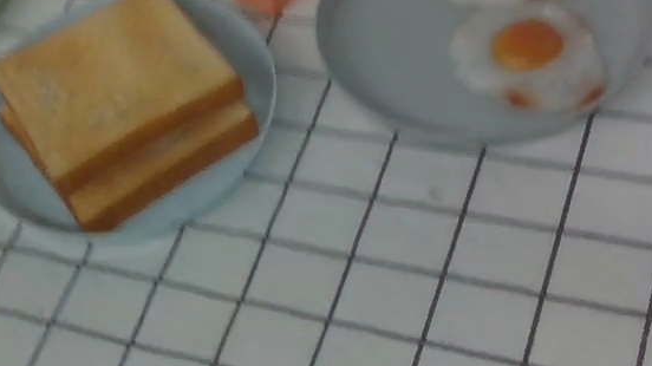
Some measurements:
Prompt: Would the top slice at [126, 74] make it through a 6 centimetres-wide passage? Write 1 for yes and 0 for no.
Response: 0

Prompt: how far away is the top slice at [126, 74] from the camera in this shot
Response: approximately 61.0 centimetres

